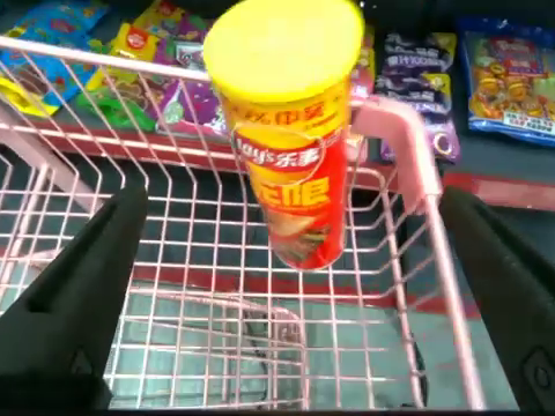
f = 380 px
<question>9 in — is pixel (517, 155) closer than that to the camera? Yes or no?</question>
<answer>no</answer>
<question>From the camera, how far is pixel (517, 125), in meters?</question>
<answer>It's 0.520 m away.</answer>
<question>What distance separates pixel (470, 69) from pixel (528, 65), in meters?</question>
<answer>Somewhere around 0.098 m.</answer>
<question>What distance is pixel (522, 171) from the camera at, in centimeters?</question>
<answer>Its depth is about 51.8 cm.</answer>
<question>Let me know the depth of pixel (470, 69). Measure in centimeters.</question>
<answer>The depth is 56.4 cm.</answer>
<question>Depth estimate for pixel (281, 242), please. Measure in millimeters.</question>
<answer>Depth: 282 mm.</answer>
